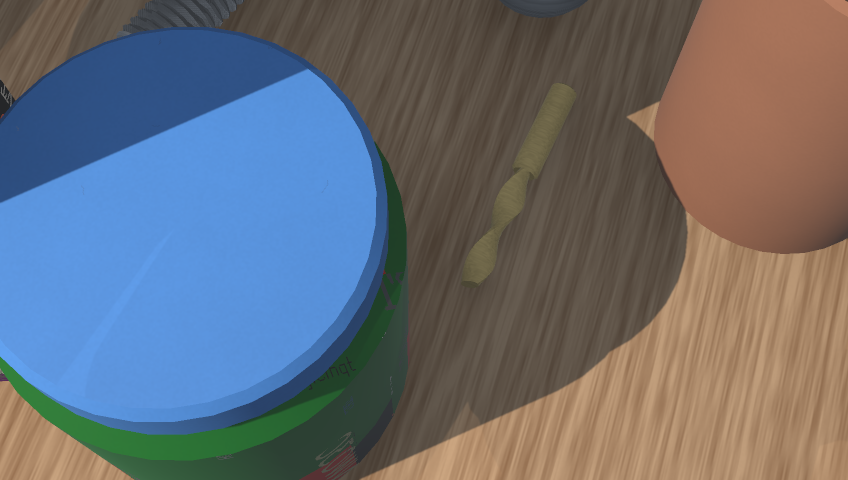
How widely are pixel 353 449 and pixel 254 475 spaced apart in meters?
0.036

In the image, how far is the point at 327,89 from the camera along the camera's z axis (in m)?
0.219

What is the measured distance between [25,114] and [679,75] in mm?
168

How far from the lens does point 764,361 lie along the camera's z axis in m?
0.303

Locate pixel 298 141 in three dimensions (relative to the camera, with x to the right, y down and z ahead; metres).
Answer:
(-0.024, -0.019, 0.214)

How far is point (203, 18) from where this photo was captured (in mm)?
321

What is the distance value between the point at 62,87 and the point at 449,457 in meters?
0.139

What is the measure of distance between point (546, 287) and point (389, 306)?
9.8 cm

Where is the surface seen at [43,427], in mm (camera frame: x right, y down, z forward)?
(-102, 50, 296)

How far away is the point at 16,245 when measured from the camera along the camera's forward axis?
206 mm

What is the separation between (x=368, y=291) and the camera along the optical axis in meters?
0.206

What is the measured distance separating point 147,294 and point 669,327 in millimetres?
158

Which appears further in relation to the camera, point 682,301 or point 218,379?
point 682,301

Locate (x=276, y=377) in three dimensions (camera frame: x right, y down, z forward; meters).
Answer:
(-0.026, 0.025, 0.198)

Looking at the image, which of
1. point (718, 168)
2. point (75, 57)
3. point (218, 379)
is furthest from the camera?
point (718, 168)

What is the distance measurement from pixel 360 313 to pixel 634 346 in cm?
12.0

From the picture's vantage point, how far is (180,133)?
0.705 ft

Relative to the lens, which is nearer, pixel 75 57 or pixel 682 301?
pixel 75 57

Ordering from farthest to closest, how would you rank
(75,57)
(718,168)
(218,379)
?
(718,168) → (75,57) → (218,379)

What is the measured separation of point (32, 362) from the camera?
19.8 centimetres

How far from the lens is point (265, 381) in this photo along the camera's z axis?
0.197 m

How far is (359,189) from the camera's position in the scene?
211mm

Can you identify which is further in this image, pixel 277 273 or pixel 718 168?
pixel 718 168
